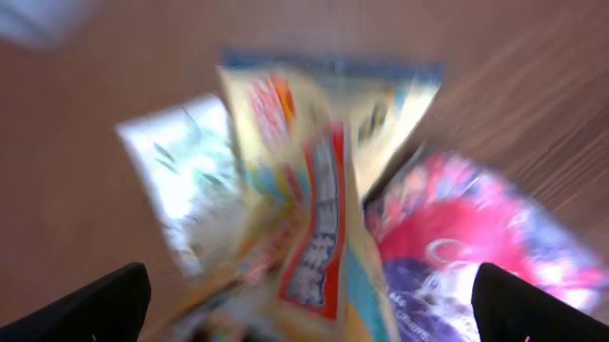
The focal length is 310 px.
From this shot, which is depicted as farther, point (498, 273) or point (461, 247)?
point (461, 247)

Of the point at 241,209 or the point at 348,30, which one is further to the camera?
the point at 241,209

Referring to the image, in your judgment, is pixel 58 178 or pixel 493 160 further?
pixel 58 178

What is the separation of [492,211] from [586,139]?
10.7cm

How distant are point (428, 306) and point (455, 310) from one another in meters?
0.014

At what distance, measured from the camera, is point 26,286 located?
0.255 metres

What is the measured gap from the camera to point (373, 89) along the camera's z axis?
21.2 centimetres

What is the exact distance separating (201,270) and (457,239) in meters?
0.185

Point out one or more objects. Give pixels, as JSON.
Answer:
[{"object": "yellow snack packet", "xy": [314, 180]}]

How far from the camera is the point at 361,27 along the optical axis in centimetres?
20.6

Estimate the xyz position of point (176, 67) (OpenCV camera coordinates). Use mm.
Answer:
(-92, -74, 219)

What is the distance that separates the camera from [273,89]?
0.216 meters

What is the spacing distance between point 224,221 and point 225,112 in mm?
82

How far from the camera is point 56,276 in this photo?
252mm

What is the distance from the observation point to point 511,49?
202 millimetres

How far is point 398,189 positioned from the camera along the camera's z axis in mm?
176

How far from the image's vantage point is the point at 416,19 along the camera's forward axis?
203 millimetres

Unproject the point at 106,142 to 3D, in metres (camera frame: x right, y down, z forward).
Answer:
(-0.150, -0.023, 0.231)
